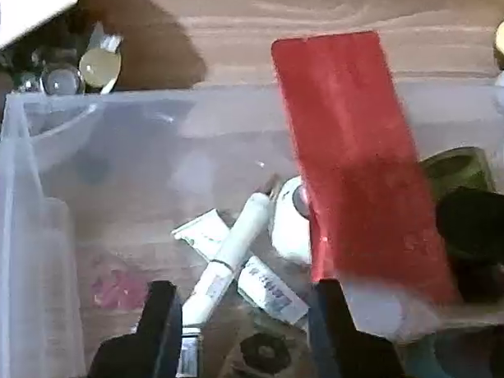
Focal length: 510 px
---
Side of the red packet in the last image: right.
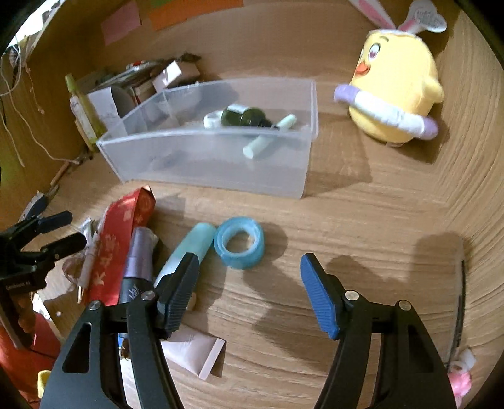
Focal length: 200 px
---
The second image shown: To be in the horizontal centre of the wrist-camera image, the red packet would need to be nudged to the right.
